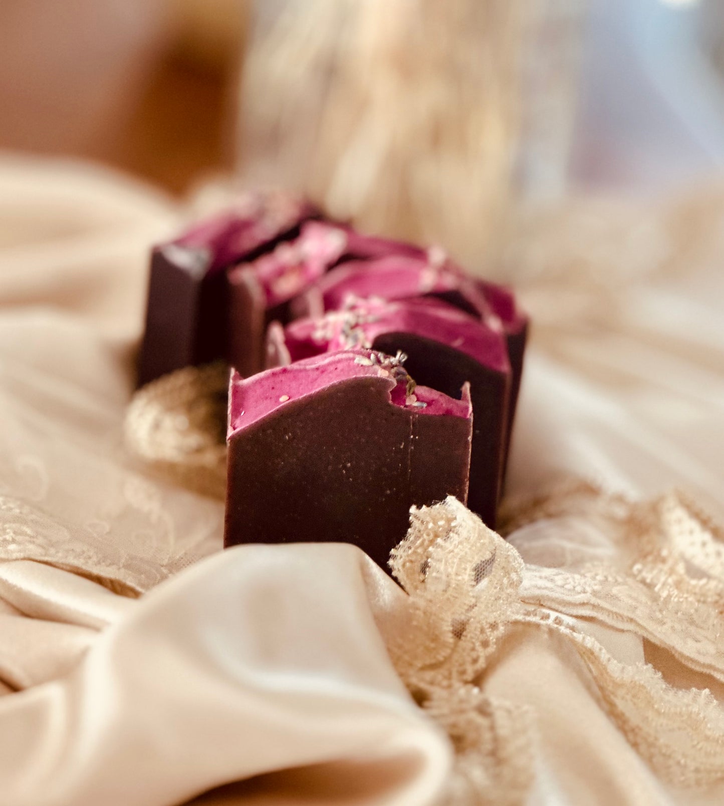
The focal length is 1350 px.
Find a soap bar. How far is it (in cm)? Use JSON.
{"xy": [340, 451], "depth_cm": 36.1}
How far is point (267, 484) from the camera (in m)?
0.365
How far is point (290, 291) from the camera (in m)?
0.476
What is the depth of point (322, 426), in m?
0.358
